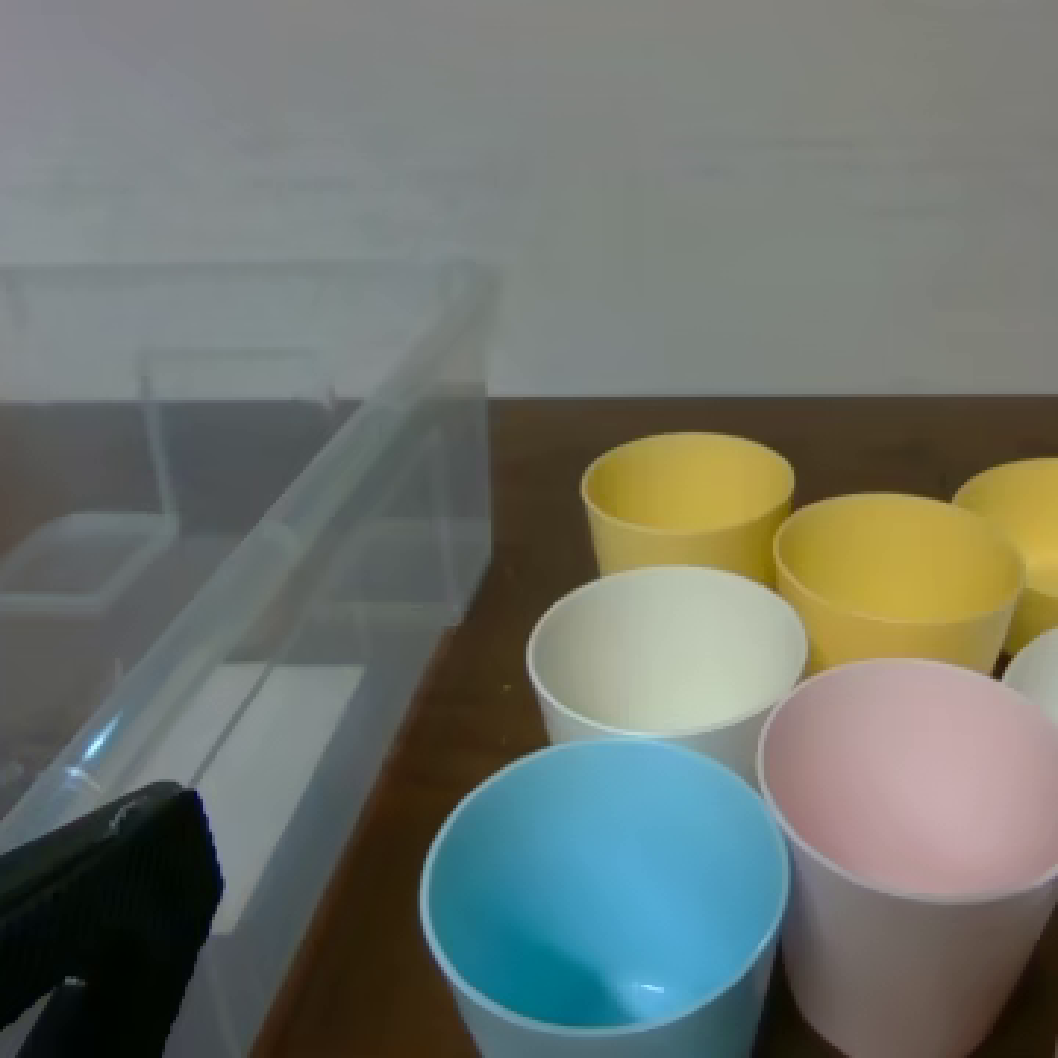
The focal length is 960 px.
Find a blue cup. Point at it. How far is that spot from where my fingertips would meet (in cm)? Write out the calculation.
Where the fingertips would meet: pixel (653, 875), depth: about 9.5 cm
Blue cup: pixel (603, 880), depth: about 24.7 cm
Forward = object depth - fingertip depth = 24.7 - 9.5 = 15.2 cm
Right of the fingertips: about -1.3 cm
Down from the fingertips: about 5.7 cm
Straight-line distance = sqrt(forward^2 + right^2 + down^2) = sqrt(15.2^2 + (-1.3)^2 + 5.7^2) = 16.3 cm
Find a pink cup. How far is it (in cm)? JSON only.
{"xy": [927, 794], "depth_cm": 26.1}
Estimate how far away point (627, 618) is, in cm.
29.8
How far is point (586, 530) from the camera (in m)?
0.483
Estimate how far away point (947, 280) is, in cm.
57.3
